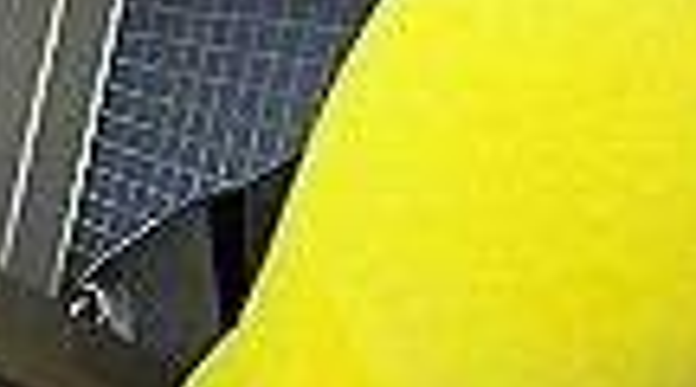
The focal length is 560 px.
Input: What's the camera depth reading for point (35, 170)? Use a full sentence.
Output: The camera's distance to point (35, 170) comes out to 104.4 cm.
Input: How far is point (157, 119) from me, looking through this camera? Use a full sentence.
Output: Point (157, 119) is at a depth of 99.4 cm.
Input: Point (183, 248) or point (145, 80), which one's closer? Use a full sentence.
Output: Of point (145, 80) and point (183, 248), nearest the camera position is point (183, 248).
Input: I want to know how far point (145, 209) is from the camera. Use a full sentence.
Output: Point (145, 209) appears at a camera distance of 99.2 cm.
